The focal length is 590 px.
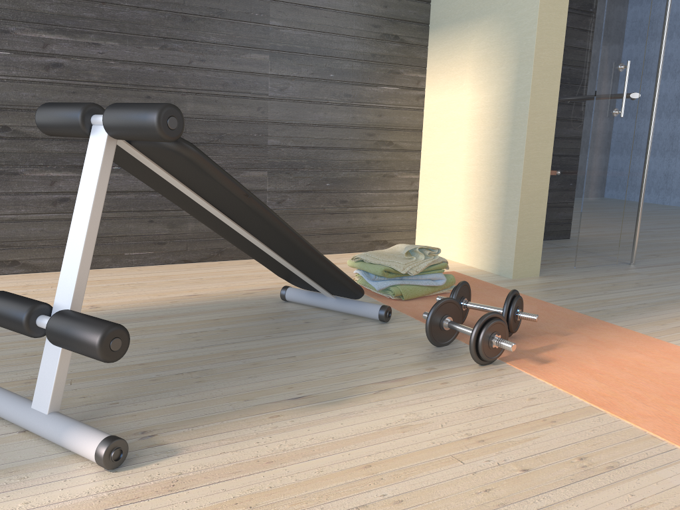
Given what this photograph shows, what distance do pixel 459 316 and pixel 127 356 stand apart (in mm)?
1107

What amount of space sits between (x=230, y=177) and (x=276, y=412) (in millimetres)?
609

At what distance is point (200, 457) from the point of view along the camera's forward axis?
1.28 m

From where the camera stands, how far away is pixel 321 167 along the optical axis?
3.43m

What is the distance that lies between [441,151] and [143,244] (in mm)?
1803

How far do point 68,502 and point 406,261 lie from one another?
5.83 feet

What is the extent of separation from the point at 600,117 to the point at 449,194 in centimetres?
91

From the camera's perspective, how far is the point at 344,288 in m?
2.15

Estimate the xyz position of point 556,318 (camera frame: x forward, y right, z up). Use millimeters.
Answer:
(2413, 888, -260)

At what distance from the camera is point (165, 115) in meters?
1.24

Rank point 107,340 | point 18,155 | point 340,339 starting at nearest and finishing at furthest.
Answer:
point 107,340
point 340,339
point 18,155

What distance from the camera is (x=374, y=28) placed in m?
3.42

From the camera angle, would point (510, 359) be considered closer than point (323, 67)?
Yes

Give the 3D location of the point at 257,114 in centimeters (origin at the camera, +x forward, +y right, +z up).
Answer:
(319, -45, 76)

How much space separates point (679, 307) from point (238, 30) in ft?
8.30

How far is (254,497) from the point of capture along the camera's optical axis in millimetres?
1143

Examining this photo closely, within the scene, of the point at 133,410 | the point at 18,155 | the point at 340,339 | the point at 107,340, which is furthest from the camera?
the point at 18,155

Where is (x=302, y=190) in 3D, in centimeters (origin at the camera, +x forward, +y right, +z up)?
(340, -22, 37)

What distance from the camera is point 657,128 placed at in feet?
25.7

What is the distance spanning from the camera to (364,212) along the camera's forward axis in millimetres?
3628

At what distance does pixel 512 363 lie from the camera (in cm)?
189

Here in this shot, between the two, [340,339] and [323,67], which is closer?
[340,339]
